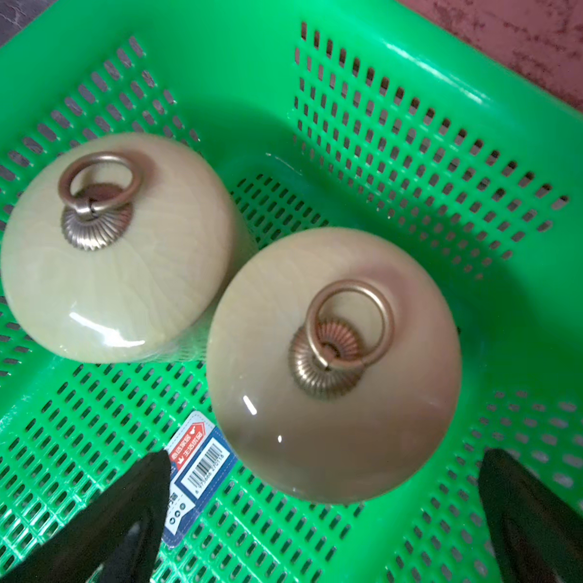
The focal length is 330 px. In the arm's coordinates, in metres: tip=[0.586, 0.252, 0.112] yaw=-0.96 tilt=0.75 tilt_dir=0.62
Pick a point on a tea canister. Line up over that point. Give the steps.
Tea canister: pixel (333, 363)
Going straight down, the gripper lands at: (320, 473)
Offset right in the image ≈ 0.003 m
Offset up in the image ≈ 0.029 m
Image right, in the arm's axes = (cos(yaw), sin(yaw)) = (cos(-0.96), sin(-0.96)) = (0.574, -0.819)
Image up, in the arm's axes = (-sin(yaw), cos(yaw)) = (0.819, 0.574)
Move = offset right × image right + offset up × image up = 0.003 × (0.574, -0.819) + 0.029 × (0.819, 0.574) = (0.025, 0.014) m
New position = tip + move = (0.586, 0.252) + (0.025, 0.014) = (0.611, 0.266) m
Distance to move = √(0.025² + 0.014²) = 0.029 m
Lined up already (within 0.02 m)? 0.029 ≥ 0.02, so no
